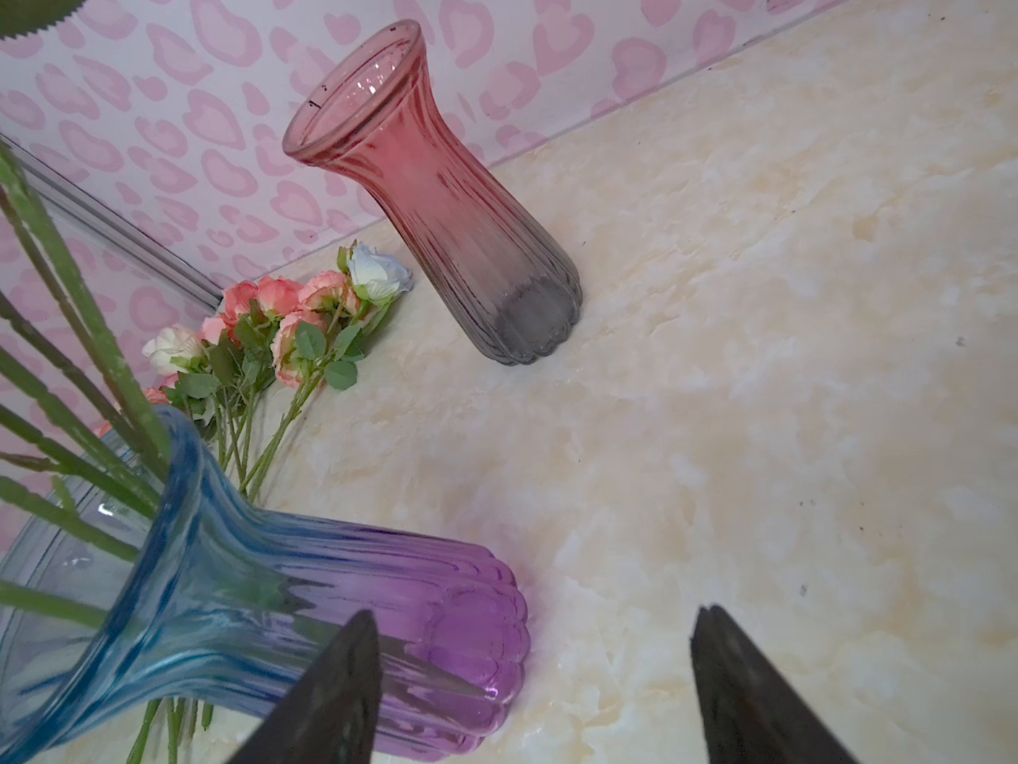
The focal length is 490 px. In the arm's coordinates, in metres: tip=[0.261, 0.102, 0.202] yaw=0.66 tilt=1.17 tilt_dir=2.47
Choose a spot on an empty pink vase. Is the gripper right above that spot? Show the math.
Empty pink vase: pixel (445, 185)
Spot straight below the gripper: (734, 697)
Error right in the picture ≈ -0.079 m
Error up in the picture ≈ 0.240 m
Picture right, in the arm's axes = (cos(yaw), sin(yaw)) = (cos(0.66), sin(0.66)) = (0.790, 0.613)
Picture up, in the arm's axes = (-sin(yaw), cos(yaw)) = (-0.613, 0.790)
Move = error right · picture right + error up · picture up = -0.079 · (0.790, 0.613) + 0.240 · (-0.613, 0.790) = (-0.210, 0.141) m
Target = tip + move = (0.261, 0.102) + (-0.210, 0.141) = (0.051, 0.243) m
Distance to move = √((-0.210)² + 0.141²) = 0.253 m
Lined up (within 0.02 m)? 0.253 ≥ 0.02, so no
